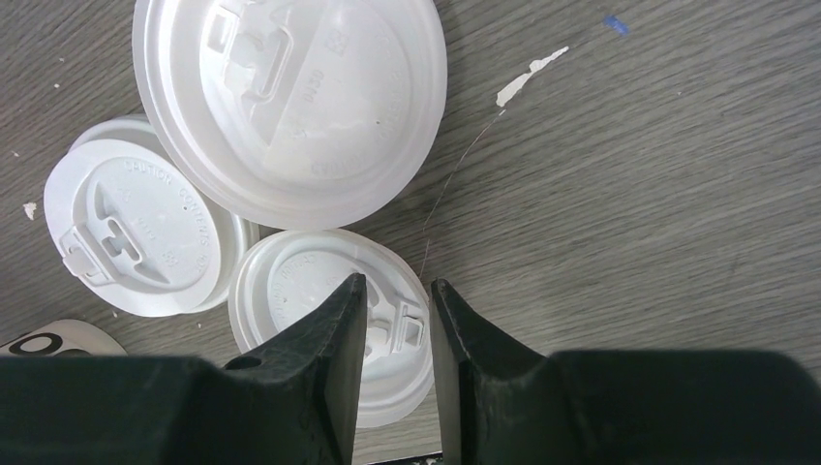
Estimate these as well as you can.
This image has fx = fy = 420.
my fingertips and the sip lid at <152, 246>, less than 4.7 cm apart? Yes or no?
no
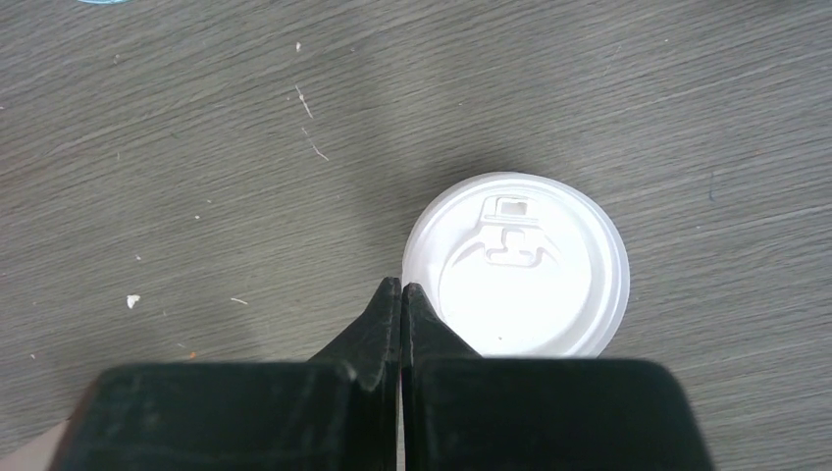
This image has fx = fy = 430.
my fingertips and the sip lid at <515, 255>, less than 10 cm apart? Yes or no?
yes
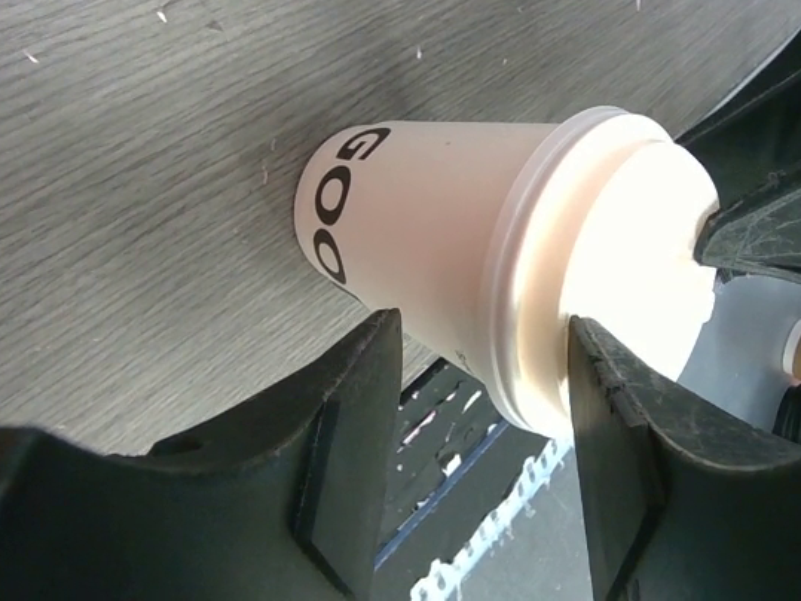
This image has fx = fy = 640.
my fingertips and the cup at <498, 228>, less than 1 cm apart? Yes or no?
no
